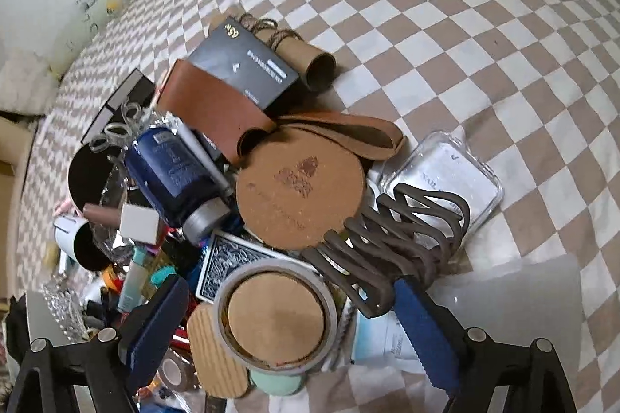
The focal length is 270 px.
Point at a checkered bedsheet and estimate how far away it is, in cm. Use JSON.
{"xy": [487, 20], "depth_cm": 19.0}
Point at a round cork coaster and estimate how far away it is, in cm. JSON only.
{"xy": [275, 316], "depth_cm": 17.4}
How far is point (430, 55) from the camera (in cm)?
21.2
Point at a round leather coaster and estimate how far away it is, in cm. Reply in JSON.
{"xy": [300, 184], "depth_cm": 20.0}
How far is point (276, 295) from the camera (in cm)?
17.5
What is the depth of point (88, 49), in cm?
62.6
